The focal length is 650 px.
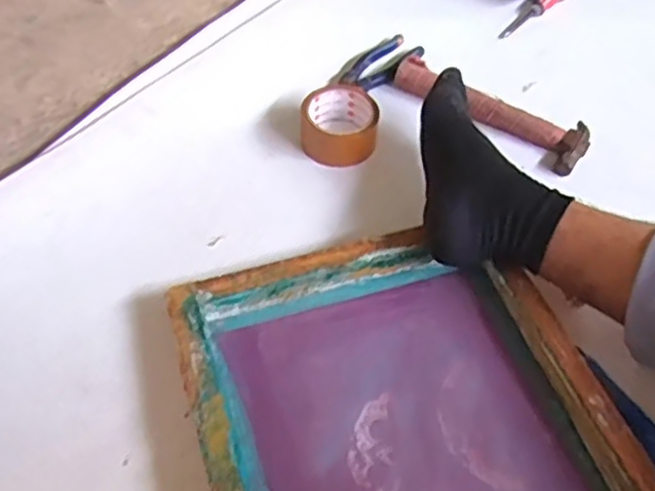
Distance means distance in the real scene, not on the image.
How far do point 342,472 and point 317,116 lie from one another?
1.437ft

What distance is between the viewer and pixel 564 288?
64.4 centimetres

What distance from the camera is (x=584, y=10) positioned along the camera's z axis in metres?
0.960

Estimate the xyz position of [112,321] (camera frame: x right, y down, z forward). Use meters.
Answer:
(-0.219, 0.078, 0.665)

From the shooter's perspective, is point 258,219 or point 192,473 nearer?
point 192,473

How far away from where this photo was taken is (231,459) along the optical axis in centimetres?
54.4

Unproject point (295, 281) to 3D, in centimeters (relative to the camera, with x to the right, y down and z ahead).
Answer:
(-3.2, 3.6, 65.9)

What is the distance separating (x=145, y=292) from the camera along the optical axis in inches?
26.69

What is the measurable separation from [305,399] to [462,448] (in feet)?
0.496

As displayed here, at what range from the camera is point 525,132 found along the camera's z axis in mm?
826

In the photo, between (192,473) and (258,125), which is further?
(258,125)

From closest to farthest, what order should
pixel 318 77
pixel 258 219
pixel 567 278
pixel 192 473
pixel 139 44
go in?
pixel 192 473
pixel 567 278
pixel 258 219
pixel 318 77
pixel 139 44

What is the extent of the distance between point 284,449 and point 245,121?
0.429 metres

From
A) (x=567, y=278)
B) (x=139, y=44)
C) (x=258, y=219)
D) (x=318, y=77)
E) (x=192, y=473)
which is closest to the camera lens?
(x=192, y=473)

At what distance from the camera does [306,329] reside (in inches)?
26.09

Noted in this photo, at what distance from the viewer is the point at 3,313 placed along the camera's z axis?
659mm

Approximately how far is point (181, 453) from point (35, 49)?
26.84 inches

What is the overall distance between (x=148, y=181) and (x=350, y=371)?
0.337 meters

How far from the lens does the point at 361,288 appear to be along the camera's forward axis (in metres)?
0.698

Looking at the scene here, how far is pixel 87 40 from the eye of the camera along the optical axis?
38.68 inches

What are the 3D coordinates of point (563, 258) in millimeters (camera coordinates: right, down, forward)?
(228, 13, 631)

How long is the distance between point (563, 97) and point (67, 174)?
0.636m

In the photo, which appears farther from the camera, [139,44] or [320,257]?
[139,44]
